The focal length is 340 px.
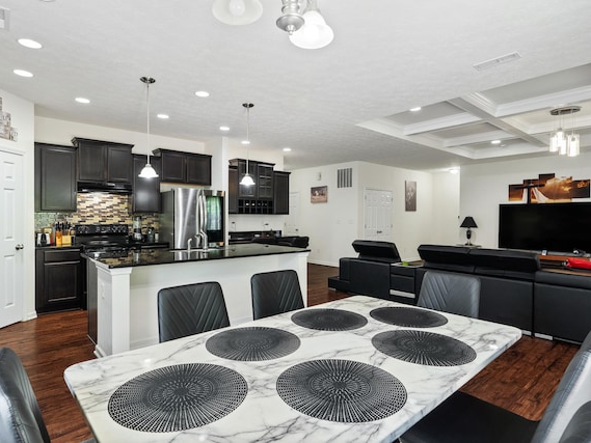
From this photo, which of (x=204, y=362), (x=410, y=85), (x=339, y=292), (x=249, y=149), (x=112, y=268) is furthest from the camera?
(x=249, y=149)

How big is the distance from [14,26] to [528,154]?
8.62 metres

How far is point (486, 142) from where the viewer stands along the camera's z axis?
6915 mm

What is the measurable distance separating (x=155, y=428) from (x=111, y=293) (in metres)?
2.26

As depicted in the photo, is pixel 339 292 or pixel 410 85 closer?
pixel 410 85

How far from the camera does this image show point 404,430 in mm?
989

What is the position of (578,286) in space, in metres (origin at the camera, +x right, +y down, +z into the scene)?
(2.84, 0.66, 3.45)

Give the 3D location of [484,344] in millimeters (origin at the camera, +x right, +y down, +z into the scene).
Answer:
(905, 593, 1631)

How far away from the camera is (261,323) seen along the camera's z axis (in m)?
1.92

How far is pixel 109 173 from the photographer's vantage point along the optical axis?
5266mm

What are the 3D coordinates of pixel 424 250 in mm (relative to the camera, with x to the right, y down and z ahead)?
(1672, 378, 4405)

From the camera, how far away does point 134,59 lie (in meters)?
3.09

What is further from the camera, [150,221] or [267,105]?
[150,221]

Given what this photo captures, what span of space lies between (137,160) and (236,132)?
174 centimetres

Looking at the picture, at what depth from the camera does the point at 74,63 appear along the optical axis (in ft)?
10.4

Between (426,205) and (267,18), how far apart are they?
947 cm

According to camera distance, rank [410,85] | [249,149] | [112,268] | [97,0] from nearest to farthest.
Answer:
1. [97,0]
2. [112,268]
3. [410,85]
4. [249,149]

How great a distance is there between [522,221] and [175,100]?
7.68 metres

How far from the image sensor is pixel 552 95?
4488mm

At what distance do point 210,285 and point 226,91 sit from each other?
2.62 meters

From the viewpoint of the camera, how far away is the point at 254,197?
7.10 metres

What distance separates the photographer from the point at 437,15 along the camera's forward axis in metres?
2.45

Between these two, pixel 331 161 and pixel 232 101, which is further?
pixel 331 161
